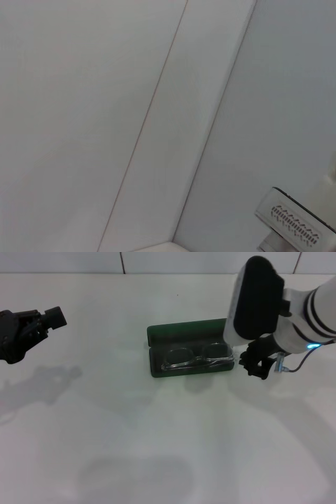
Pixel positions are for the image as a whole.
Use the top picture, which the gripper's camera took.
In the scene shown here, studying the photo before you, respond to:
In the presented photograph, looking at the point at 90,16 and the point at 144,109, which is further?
the point at 144,109

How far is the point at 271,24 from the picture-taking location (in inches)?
38.92

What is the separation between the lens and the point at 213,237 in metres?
0.967

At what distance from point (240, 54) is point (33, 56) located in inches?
28.53

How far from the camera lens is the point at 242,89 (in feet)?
3.260

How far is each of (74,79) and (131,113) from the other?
169 mm

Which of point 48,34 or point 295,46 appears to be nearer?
point 48,34

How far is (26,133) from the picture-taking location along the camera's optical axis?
0.458 meters

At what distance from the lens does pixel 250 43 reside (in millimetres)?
1006

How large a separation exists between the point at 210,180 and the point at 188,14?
1.666ft

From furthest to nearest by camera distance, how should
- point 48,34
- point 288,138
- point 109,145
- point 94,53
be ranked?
point 288,138, point 109,145, point 94,53, point 48,34

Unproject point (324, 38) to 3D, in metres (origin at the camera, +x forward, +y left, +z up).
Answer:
(0.922, -0.455, 0.255)

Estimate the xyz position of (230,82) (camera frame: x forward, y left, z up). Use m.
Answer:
(1.014, -0.207, 0.144)

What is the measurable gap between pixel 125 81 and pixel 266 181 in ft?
1.780

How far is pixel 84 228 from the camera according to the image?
2.066 ft

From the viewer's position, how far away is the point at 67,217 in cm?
57.7

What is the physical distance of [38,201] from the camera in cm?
51.2
